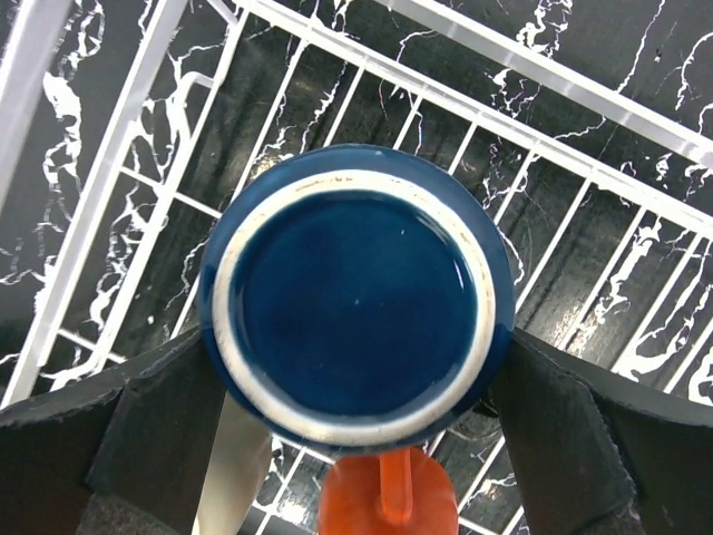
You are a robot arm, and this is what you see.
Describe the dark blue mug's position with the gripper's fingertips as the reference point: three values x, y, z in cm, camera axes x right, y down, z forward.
(0.1, -1.0, -4.0)
